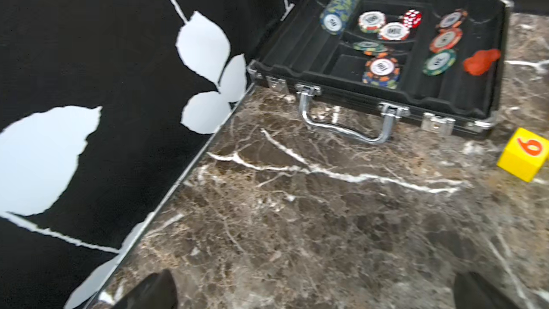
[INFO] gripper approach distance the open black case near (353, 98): 23.7 centimeters.
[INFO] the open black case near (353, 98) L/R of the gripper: Right.
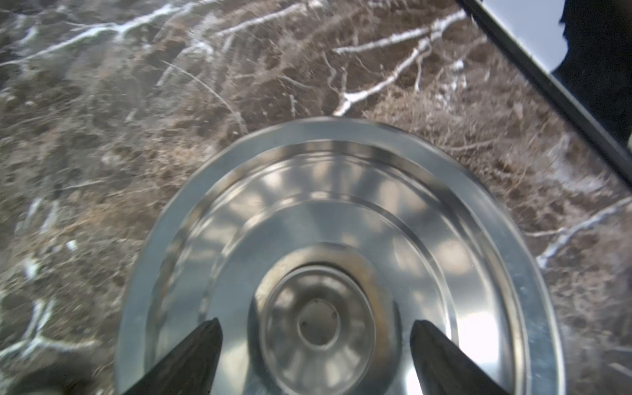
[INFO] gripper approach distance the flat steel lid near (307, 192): 7.5 centimeters.
